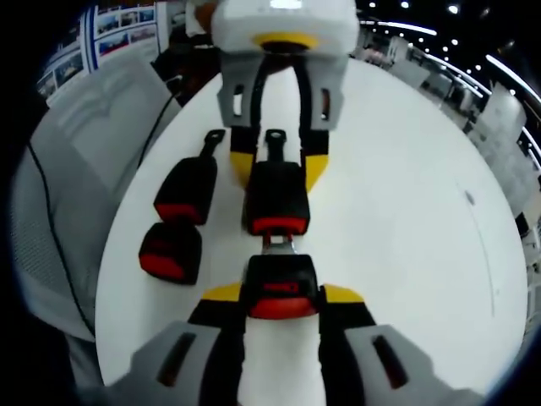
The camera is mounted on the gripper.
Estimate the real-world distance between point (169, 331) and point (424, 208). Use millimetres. 289
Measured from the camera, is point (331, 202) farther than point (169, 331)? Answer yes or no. Yes
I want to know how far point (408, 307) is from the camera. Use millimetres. 119
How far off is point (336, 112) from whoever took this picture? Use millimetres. 122
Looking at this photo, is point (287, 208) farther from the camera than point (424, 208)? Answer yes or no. No
